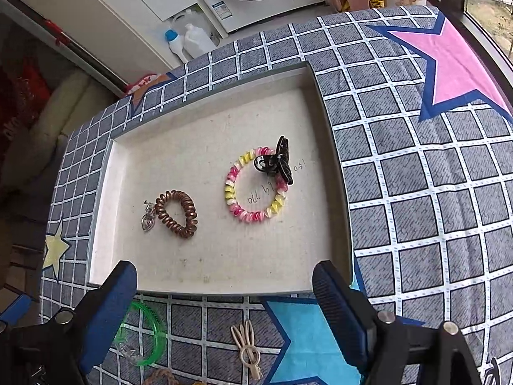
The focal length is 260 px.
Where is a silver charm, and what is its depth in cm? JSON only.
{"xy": [150, 219], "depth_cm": 29.2}
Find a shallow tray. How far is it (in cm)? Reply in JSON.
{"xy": [187, 150], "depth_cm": 30.5}
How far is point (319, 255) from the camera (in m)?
0.193
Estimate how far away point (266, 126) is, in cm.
26.0
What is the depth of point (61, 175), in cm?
48.6
